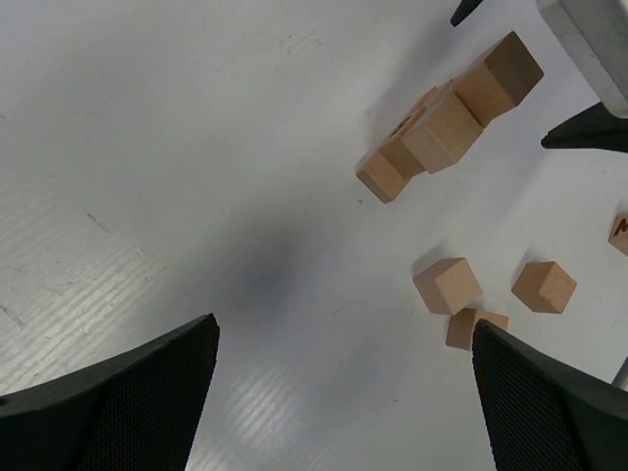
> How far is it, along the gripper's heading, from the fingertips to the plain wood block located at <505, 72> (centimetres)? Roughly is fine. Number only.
15
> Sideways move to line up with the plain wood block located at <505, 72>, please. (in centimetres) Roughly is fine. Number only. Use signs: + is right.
8
